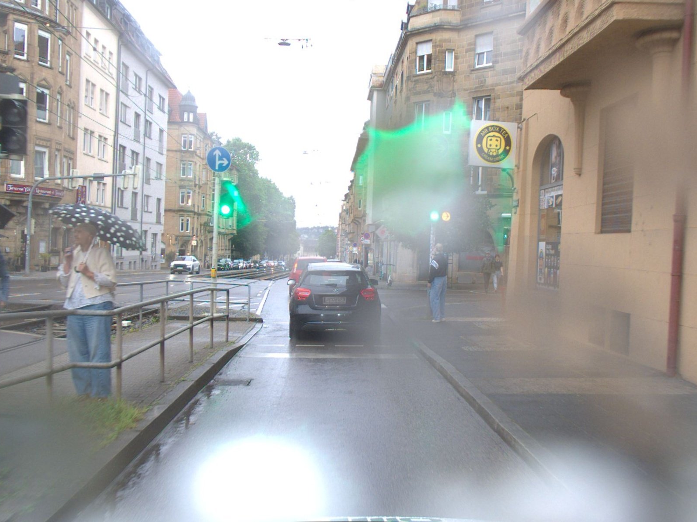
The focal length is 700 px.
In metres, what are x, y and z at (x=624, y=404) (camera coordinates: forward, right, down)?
(6.99, 2.74, 1.36)

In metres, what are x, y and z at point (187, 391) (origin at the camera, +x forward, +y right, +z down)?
(7.36, -1.68, 1.30)

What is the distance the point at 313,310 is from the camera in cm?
1285

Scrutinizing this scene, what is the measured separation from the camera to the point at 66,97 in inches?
1909

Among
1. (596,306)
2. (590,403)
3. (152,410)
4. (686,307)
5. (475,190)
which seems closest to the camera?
(152,410)

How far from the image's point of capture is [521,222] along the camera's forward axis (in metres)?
15.8

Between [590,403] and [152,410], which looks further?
[590,403]

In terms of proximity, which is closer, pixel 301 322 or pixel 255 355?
pixel 255 355

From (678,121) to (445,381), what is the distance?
441 cm

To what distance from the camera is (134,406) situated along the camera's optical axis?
20.3 feet

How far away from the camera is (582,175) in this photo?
41.0 ft

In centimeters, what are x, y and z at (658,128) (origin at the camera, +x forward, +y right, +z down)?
(936, 413, -169)

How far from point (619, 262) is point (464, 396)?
4.17 m

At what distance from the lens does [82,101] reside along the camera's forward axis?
5139 cm

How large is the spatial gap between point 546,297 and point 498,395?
714 cm

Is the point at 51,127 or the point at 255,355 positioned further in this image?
the point at 51,127

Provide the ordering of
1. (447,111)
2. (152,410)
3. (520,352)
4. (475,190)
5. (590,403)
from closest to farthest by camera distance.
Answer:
(152,410) < (590,403) < (520,352) < (475,190) < (447,111)

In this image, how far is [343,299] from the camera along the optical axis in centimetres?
1280

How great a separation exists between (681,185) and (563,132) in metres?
5.03

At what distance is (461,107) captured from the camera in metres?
41.6

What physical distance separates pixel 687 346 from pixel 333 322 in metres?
6.07

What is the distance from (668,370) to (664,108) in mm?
3276

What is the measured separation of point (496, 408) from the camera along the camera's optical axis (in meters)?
6.88
